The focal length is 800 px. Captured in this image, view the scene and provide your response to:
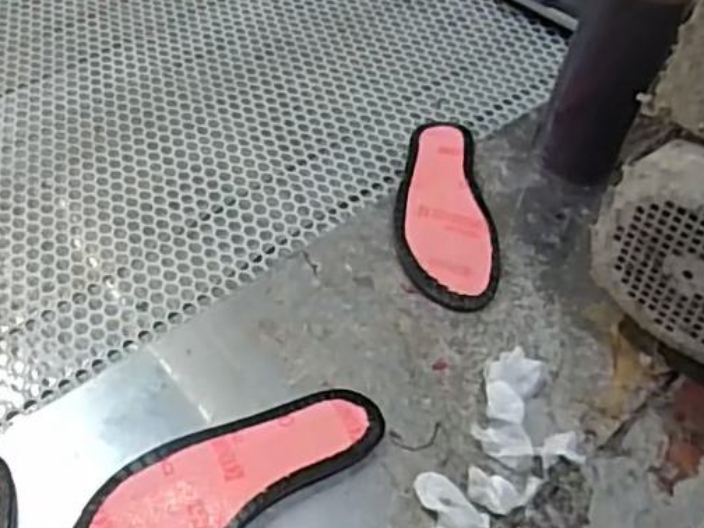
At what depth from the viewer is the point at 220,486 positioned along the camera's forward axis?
1.636ft

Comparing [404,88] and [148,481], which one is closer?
[148,481]

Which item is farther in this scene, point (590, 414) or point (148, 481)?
point (590, 414)

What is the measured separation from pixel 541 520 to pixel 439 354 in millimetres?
135

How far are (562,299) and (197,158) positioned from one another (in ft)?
1.137

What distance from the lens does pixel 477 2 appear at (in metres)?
0.960

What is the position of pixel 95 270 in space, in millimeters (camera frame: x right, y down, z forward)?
(-217, 5, 657)

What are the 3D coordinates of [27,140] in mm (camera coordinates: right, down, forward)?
(-317, -120, 742)

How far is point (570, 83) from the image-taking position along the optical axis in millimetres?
694

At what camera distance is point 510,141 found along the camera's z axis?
2.495 ft

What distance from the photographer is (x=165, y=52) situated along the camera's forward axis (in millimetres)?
853

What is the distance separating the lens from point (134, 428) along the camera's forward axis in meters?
0.528

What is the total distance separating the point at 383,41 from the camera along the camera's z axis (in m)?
0.906

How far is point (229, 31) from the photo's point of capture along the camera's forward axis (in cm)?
88.9

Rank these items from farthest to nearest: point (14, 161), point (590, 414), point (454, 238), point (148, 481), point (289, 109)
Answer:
point (289, 109), point (14, 161), point (454, 238), point (590, 414), point (148, 481)

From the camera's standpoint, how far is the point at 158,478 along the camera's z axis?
0.503m

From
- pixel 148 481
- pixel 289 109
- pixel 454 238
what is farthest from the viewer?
pixel 289 109

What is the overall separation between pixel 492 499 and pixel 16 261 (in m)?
0.417

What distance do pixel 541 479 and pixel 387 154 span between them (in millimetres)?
356

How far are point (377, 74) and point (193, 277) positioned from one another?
33.7 centimetres

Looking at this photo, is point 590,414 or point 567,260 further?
point 567,260

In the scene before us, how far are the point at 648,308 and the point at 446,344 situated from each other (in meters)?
0.139

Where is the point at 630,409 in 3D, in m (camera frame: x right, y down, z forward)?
(0.186, 0.097, 0.587)
